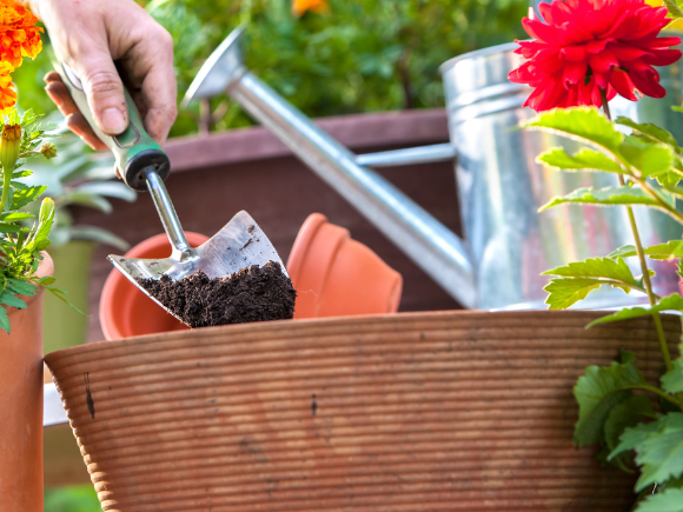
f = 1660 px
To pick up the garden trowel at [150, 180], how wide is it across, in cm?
9.5 centimeters

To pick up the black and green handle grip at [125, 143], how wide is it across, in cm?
2.7 centimeters

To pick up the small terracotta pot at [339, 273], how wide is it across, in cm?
8.2 centimeters

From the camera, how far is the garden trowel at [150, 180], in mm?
1080 millimeters

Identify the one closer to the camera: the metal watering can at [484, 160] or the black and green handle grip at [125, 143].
the black and green handle grip

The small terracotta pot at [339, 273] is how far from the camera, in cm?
112.8 centimeters

